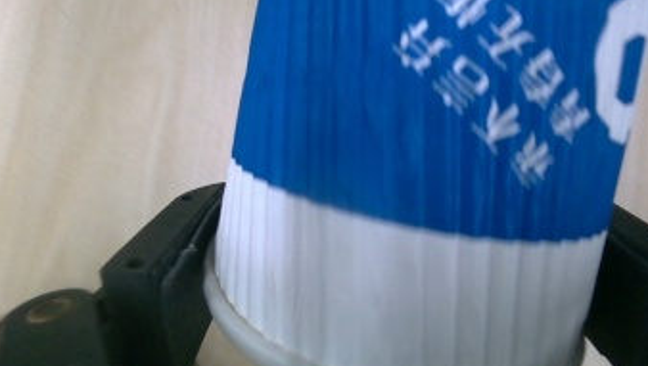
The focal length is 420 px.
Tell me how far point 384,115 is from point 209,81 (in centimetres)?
15.3

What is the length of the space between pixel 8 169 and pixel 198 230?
0.16m

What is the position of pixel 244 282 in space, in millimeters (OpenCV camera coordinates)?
(-12, 15, 63)

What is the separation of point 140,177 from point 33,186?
46 mm

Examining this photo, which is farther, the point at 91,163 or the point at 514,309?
the point at 91,163

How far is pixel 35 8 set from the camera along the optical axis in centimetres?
19.0

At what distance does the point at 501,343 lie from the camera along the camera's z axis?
0.176 feet

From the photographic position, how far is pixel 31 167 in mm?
184

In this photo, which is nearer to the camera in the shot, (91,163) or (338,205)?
(338,205)

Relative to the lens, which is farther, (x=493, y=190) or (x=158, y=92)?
(x=158, y=92)

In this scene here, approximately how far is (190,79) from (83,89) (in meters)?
0.05

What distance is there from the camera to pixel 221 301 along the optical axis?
0.07 m

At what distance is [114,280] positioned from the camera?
2.53 inches

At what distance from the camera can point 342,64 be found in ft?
0.15

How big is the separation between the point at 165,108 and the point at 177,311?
13.4 cm

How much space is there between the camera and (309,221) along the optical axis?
53mm

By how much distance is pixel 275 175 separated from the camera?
55mm

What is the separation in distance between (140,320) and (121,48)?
0.515 ft

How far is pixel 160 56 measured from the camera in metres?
0.18

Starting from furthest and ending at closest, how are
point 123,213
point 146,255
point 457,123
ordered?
point 123,213 > point 146,255 > point 457,123

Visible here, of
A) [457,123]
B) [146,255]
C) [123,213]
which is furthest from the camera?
[123,213]

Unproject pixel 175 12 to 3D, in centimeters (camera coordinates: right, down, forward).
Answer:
(-6.6, -7.6, 18.7)

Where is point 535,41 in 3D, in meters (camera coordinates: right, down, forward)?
(0.021, -0.014, 0.041)
